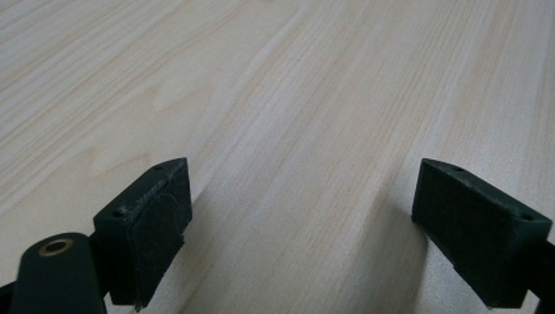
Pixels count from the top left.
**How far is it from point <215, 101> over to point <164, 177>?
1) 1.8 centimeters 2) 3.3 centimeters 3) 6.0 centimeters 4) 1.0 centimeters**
3)

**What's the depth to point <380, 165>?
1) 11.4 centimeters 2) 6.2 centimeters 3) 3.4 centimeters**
1)

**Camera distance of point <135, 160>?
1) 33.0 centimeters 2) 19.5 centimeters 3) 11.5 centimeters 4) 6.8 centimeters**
3)

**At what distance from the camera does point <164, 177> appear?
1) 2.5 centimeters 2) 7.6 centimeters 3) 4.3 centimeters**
2)

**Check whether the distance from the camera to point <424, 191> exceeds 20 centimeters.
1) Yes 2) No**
2)

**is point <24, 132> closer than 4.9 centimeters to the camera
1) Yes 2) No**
2)

